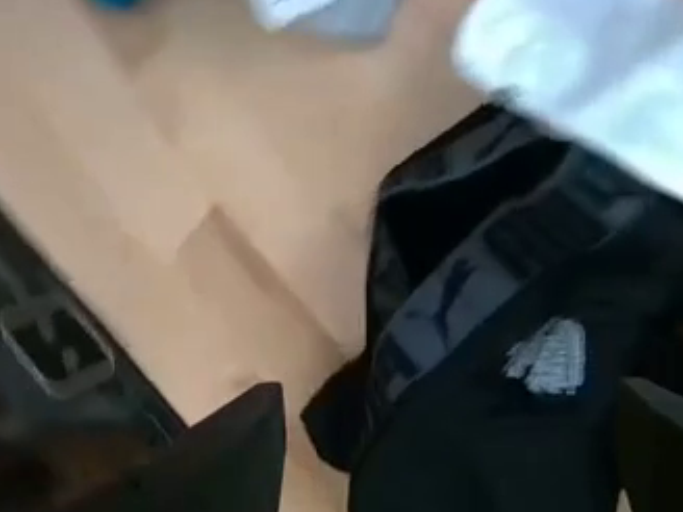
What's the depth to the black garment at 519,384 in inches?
10.5 inches
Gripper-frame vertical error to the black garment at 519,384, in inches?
Down: 2.8 inches
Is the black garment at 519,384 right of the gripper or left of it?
Right
